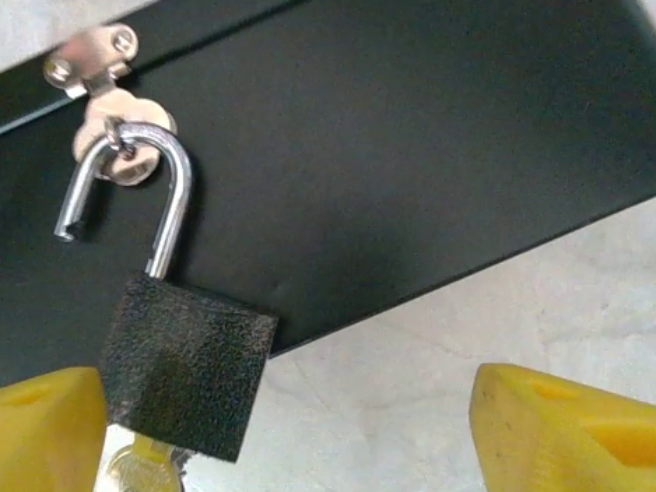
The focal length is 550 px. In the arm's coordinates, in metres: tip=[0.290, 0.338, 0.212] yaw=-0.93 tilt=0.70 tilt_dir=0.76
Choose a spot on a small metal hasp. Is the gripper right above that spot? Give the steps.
Small metal hasp: pixel (91, 66)
Going straight down, the gripper lands at: (323, 345)
Offset right in the picture ≈ -0.045 m
Offset up in the picture ≈ 0.070 m
Picture right, in the arm's axes = (cos(yaw), sin(yaw)) = (cos(-0.93), sin(-0.93)) = (0.598, -0.802)
Picture up, in the arm's axes = (-sin(yaw), cos(yaw)) = (0.802, 0.598)
Move = offset right × picture right + offset up × picture up = -0.045 × (0.598, -0.802) + 0.070 × (0.802, 0.598) = (0.029, 0.078) m
Goal = tip + move = (0.290, 0.338) + (0.029, 0.078) = (0.319, 0.416) m
Distance to move = √(0.029² + 0.078²) = 0.083 m
Lined up (within 0.02 m)? 0.083 ≥ 0.02, so no
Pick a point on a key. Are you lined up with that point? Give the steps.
Key: pixel (146, 487)
Going straight down, the gripper lands at: (323, 345)
Offset right in the picture ≈ -0.030 m
Offset up in the picture ≈ -0.020 m
Picture right, in the arm's axes = (cos(yaw), sin(yaw)) = (cos(-0.93), sin(-0.93)) = (0.598, -0.802)
Picture up, in the arm's axes = (-sin(yaw), cos(yaw)) = (0.802, 0.598)
Move = offset right × picture right + offset up × picture up = -0.030 × (0.598, -0.802) + (-0.020) × (0.802, 0.598) = (-0.034, 0.012) m
Goal = tip + move = (0.290, 0.338) + (-0.034, 0.012) = (0.256, 0.350) m
Distance to move = √((-0.034)² + 0.012²) = 0.036 m
Lined up (within 0.02 m)? 0.036 ≥ 0.02, so no
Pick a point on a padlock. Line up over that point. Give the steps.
Padlock: pixel (188, 361)
Going straight down, the gripper lands at: (323, 345)
Offset right in the picture ≈ -0.020 m
Offset up in the picture ≈ 0.005 m (measured in the arm's xy plane; from this camera angle, the point appears below the landing spot)
Picture right, in the arm's axes = (cos(yaw), sin(yaw)) = (cos(-0.93), sin(-0.93)) = (0.598, -0.802)
Picture up, in the arm's axes = (-sin(yaw), cos(yaw)) = (0.802, 0.598)
Move = offset right × picture right + offset up × picture up = -0.020 × (0.598, -0.802) + 0.005 × (0.802, 0.598) = (-0.008, 0.019) m
Goal = tip + move = (0.290, 0.338) + (-0.008, 0.019) = (0.282, 0.357) m
Distance to move = √((-0.008)² + 0.019²) = 0.021 m
Lined up before moving (within 0.02 m)? 0.021 ≥ 0.02, so no
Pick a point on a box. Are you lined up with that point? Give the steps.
Box: pixel (424, 130)
Going straight down, the gripper lands at: (323, 345)
Offset right in the picture ≈ 0.029 m
Offset up in the picture ≈ 0.053 m
Picture right, in the arm's axes = (cos(yaw), sin(yaw)) = (cos(-0.93), sin(-0.93)) = (0.598, -0.802)
Picture up, in the arm's axes = (-sin(yaw), cos(yaw)) = (0.802, 0.598)
Move = offset right × picture right + offset up × picture up = 0.029 × (0.598, -0.802) + 0.053 × (0.802, 0.598) = (0.060, 0.008) m
Goal = tip + move = (0.290, 0.338) + (0.060, 0.008) = (0.350, 0.346) m
Distance to move = √(0.060² + 0.008²) = 0.061 m
Lined up (within 0.02 m)? 0.061 ≥ 0.02, so no
